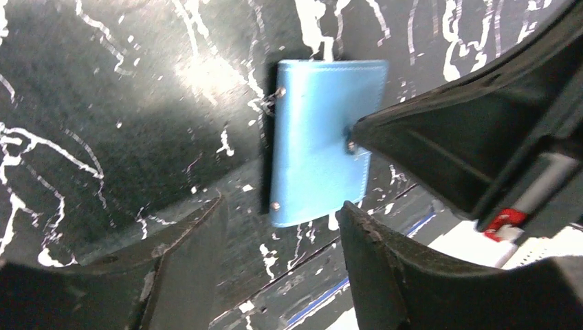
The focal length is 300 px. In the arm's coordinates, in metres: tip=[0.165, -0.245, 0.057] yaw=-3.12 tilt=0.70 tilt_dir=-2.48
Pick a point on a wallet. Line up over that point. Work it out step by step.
Wallet: at (328, 91)
Where the gripper would land: (242, 169)
Gap right in the image ≈ 0.049 m
Gap up in the image ≈ 0.045 m
Image right, in the arm's axes = (cos(yaw), sin(yaw)) = (cos(-3.12), sin(-3.12)) = (-1.000, -0.022)
Image up, in the arm's axes = (-sin(yaw), cos(yaw)) = (0.022, -1.000)
Move = gap right · image right + gap up · image up = 0.049 · (-1.000, -0.022) + 0.045 · (0.022, -1.000) = (-0.048, -0.046) m
Target = tip + move = (0.165, -0.245) + (-0.048, -0.046) = (0.117, -0.291) m
Length of the move = √((-0.048)² + (-0.046)²) = 0.066 m
Lined up before the move (within 0.02 m)? 0.066 ≥ 0.02, so no
